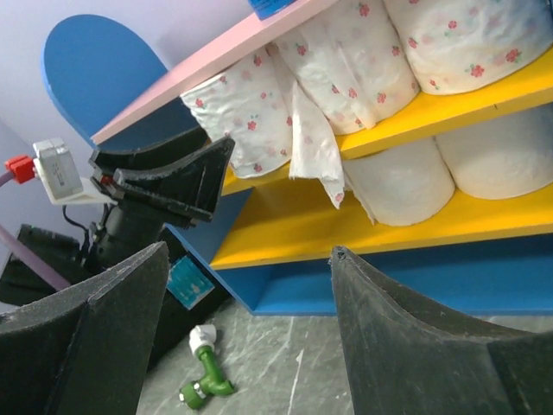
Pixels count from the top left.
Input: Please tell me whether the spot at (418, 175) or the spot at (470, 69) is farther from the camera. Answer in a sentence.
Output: Of the two, the spot at (418, 175) and the spot at (470, 69), the farther is the spot at (418, 175).
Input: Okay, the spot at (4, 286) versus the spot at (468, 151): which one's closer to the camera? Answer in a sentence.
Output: Of the spot at (4, 286) and the spot at (468, 151), the shallower in depth is the spot at (4, 286).
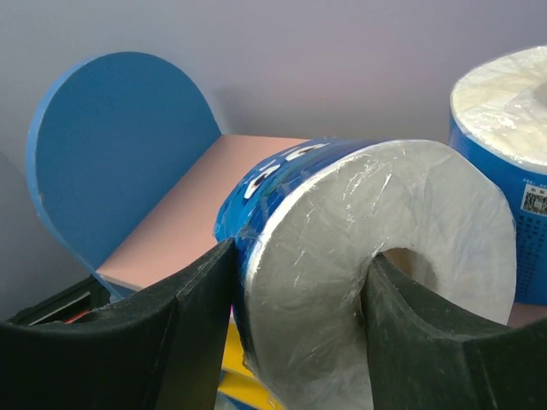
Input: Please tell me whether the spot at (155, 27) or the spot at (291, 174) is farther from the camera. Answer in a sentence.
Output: Of the two, the spot at (155, 27) and the spot at (291, 174), the farther is the spot at (155, 27).
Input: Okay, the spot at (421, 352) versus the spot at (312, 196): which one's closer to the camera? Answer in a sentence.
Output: Of the spot at (421, 352) and the spot at (312, 196), the shallower in depth is the spot at (421, 352).
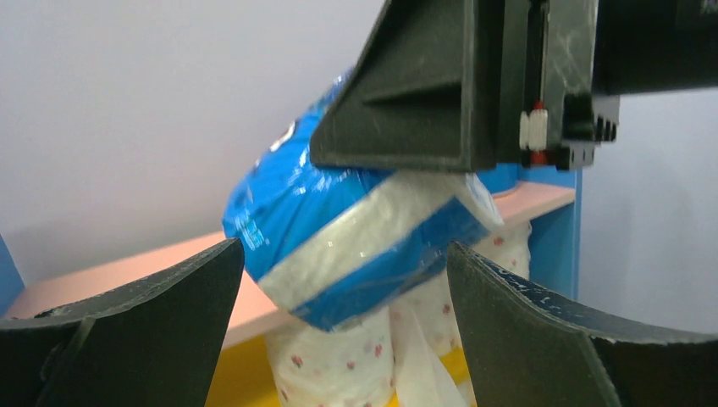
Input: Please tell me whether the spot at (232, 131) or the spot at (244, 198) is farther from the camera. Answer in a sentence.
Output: Of the two, the spot at (232, 131) and the spot at (244, 198), the farther is the spot at (232, 131).
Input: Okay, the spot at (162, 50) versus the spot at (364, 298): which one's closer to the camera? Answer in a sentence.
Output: Of the spot at (162, 50) and the spot at (364, 298), the shallower in depth is the spot at (364, 298).
